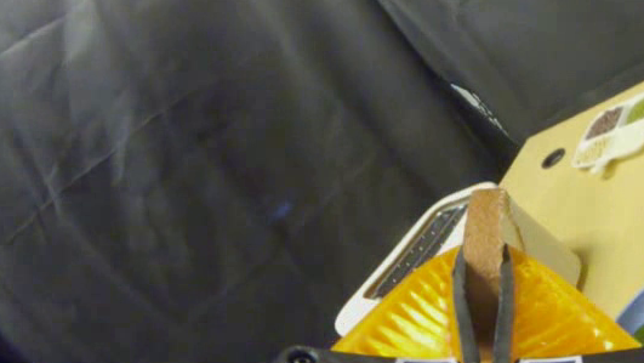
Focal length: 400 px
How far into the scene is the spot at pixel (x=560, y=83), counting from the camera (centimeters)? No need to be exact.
81 cm.
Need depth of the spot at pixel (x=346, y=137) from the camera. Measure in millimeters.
906 mm.
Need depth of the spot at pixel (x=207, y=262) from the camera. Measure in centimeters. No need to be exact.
77 cm.
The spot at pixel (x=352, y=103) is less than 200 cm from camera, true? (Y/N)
Y.
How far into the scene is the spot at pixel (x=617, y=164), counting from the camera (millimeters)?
470 mm.
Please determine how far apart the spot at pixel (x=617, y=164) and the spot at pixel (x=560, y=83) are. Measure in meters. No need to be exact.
0.45 m.
